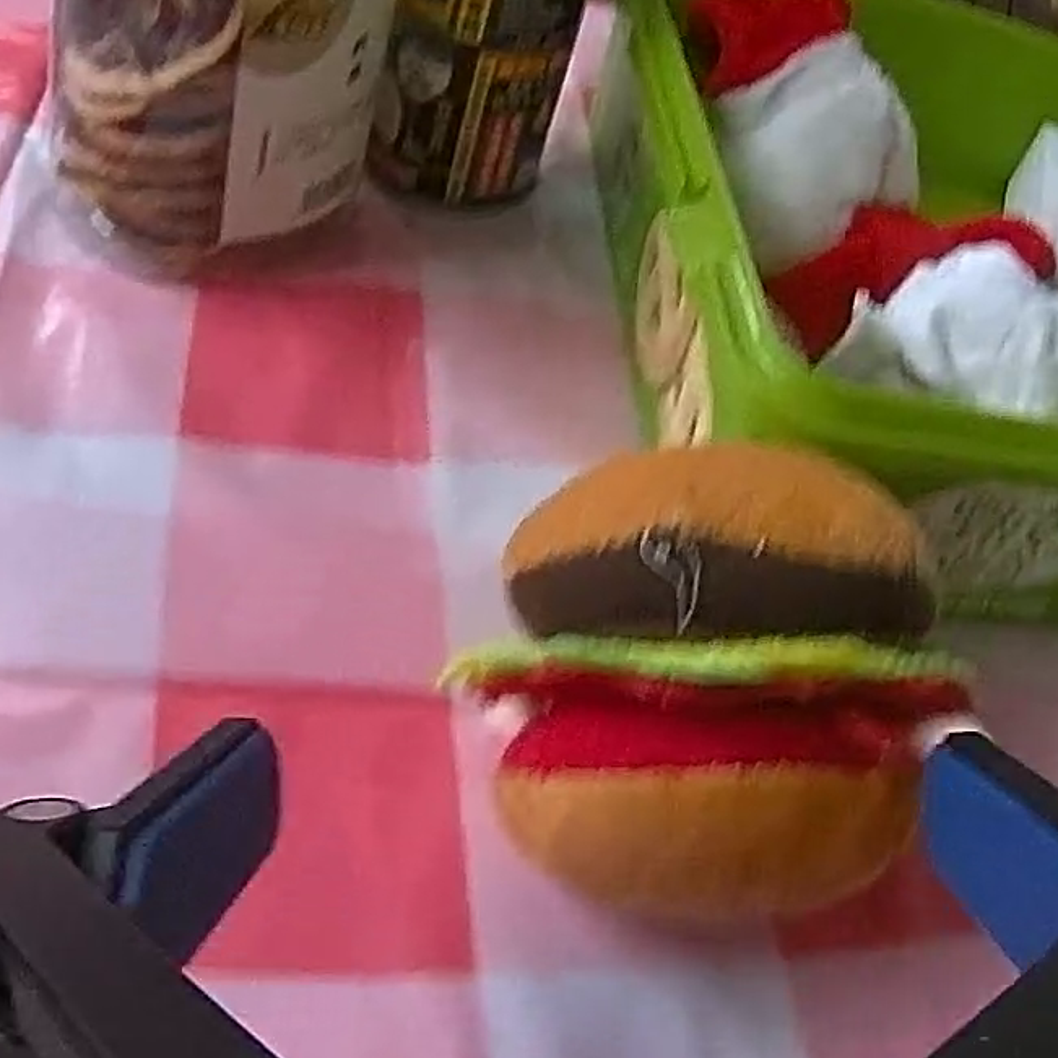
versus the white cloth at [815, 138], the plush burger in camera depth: closer
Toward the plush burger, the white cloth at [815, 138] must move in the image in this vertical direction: down.
